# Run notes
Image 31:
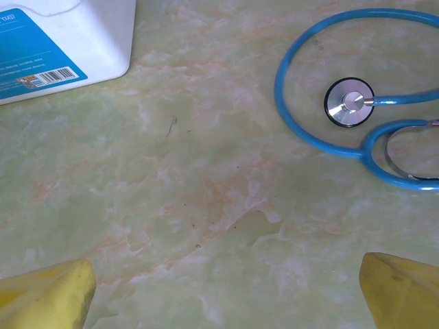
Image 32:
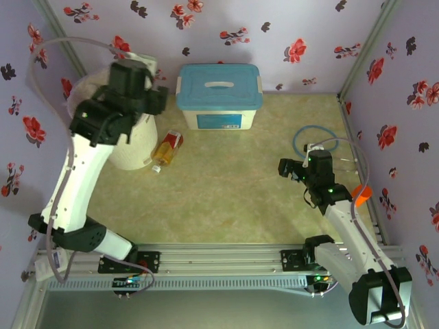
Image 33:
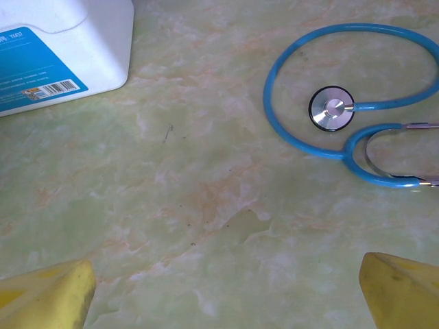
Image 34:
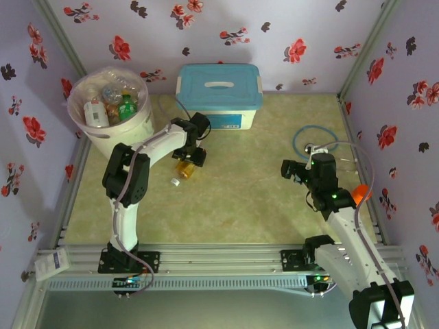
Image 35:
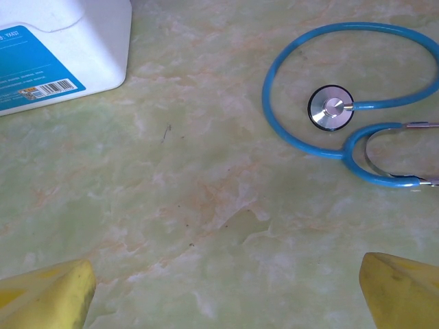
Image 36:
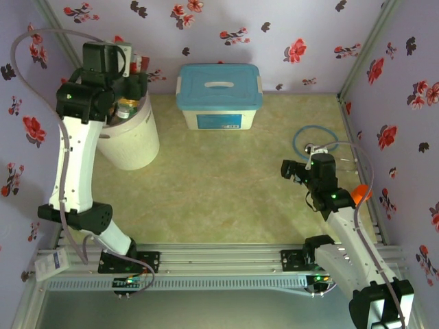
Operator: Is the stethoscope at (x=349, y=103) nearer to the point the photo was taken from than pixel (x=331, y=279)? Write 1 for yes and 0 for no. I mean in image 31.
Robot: 0
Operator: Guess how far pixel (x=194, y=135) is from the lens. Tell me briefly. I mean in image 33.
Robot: The distance from the camera to pixel (x=194, y=135) is 30.9cm.
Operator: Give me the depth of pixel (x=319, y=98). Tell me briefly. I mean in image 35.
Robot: The photo places pixel (x=319, y=98) at a depth of 26.7cm.
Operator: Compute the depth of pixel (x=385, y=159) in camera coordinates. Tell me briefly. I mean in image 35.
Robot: Pixel (x=385, y=159) appears at a camera distance of 24.8cm.
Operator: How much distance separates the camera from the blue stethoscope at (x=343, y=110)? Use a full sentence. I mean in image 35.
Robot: Measured from the camera, the blue stethoscope at (x=343, y=110) is 26.3cm away.
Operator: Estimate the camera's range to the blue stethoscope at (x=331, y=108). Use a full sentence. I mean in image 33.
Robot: The blue stethoscope at (x=331, y=108) has a depth from the camera of 26.3cm.
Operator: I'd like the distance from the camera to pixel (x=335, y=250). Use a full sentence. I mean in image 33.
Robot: From where the picture was taken, pixel (x=335, y=250) is about 22.6cm away.
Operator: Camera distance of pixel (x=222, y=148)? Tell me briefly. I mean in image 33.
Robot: Measured from the camera, pixel (x=222, y=148) is 29.3cm away.
